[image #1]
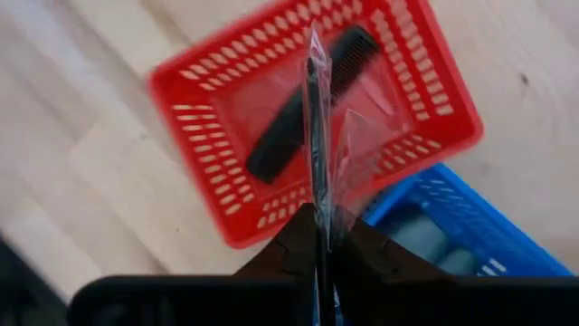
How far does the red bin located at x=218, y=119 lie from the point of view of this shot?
21.7 centimetres
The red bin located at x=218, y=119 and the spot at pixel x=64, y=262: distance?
18.6 centimetres
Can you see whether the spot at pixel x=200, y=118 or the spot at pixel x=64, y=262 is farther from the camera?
the spot at pixel x=64, y=262
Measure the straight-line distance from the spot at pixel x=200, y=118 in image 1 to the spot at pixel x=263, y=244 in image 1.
10.8 centimetres
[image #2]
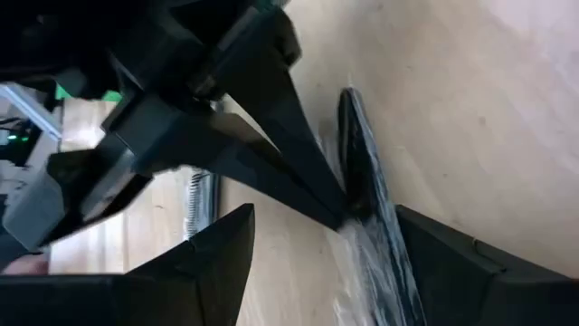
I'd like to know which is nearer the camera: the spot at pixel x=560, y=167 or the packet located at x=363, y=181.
the spot at pixel x=560, y=167
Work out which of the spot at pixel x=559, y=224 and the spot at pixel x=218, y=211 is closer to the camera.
the spot at pixel x=559, y=224
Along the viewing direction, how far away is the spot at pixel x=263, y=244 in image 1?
23.8 centimetres
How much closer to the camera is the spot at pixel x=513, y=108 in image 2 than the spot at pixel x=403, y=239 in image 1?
12.0 centimetres
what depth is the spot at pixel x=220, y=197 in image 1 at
19.5 centimetres
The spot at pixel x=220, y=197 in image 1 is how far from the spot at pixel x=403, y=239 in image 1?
12.9 centimetres
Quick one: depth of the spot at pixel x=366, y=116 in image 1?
21.4 centimetres
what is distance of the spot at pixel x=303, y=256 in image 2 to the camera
13.1 centimetres
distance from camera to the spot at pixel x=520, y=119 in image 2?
8.8 centimetres
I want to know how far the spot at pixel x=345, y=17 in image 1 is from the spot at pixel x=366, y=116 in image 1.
6.7 centimetres
